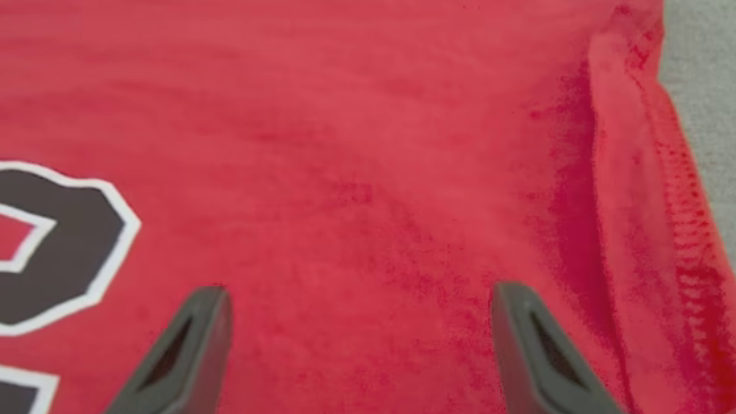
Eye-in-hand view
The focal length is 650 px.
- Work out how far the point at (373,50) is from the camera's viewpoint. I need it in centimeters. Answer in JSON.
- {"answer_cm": 19.1}
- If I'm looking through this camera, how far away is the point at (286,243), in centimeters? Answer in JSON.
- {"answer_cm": 13.7}
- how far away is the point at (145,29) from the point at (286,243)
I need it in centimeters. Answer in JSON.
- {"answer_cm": 9.8}
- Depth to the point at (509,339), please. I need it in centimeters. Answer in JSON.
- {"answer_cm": 9.5}
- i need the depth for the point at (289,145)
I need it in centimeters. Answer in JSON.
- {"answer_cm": 15.9}
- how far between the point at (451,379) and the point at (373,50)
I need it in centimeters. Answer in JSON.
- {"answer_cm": 10.9}
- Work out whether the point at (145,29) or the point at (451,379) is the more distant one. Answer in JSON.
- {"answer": "point at (145,29)"}
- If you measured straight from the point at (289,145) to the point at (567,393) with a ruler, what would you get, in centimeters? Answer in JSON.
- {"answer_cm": 9.6}
